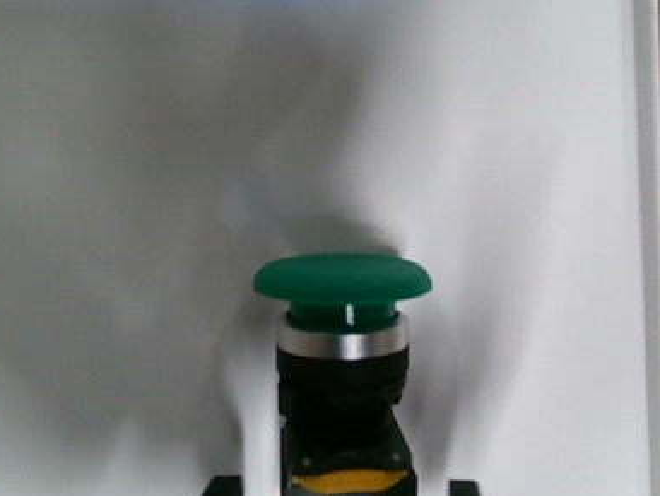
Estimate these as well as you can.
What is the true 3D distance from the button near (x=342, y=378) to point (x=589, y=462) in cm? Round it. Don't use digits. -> Nine centimetres.
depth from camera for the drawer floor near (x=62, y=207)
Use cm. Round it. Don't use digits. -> Sixteen centimetres.
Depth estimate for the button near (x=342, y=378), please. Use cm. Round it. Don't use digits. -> Fourteen centimetres.
